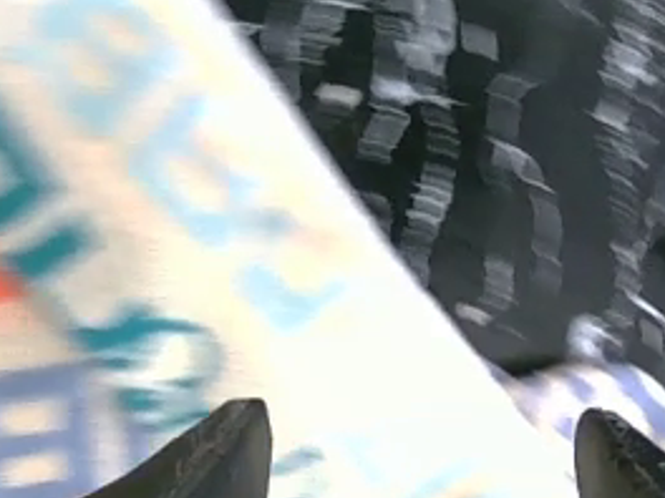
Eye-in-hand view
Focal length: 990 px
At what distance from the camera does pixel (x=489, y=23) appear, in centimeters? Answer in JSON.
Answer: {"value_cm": 34.2}
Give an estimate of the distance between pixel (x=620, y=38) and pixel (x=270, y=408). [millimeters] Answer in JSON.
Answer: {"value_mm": 198}
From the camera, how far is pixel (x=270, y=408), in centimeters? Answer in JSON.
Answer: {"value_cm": 28.9}
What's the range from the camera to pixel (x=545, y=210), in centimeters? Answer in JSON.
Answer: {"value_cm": 35.7}
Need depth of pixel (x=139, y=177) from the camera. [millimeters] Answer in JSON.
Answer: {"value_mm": 268}
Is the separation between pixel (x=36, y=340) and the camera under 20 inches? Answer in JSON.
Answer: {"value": true}
